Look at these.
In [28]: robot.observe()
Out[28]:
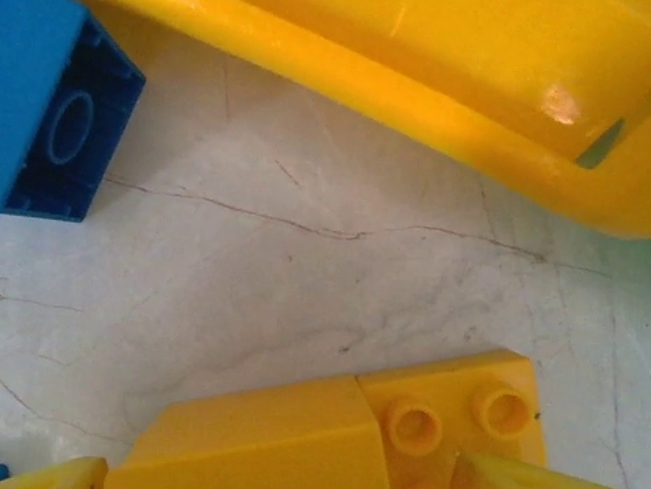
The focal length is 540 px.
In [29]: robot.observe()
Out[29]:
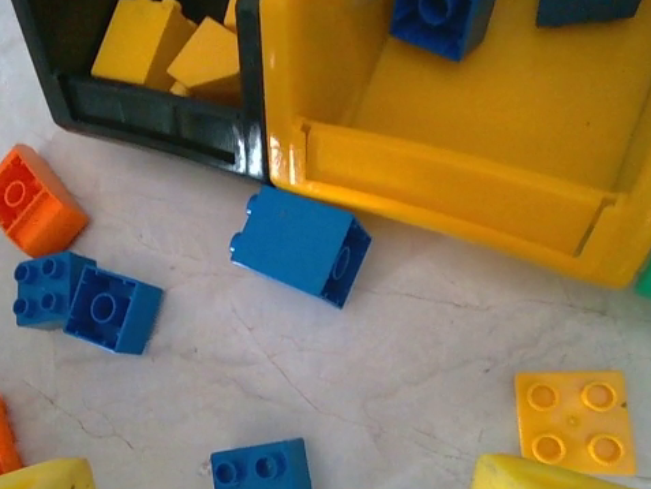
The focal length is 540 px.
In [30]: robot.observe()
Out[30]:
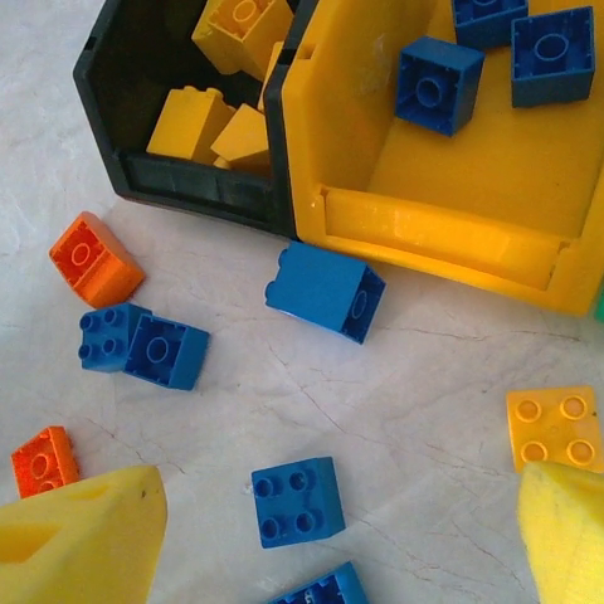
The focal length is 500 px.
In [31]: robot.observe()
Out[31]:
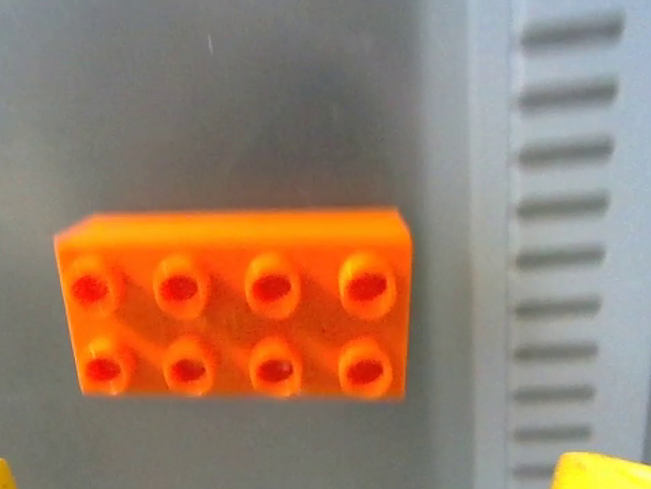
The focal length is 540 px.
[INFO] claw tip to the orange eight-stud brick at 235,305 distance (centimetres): 3.2
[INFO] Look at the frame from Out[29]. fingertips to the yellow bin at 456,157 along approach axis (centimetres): 9.4
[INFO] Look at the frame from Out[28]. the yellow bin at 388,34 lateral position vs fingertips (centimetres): 1.3 to the right
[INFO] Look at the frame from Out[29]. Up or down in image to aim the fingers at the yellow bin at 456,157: up
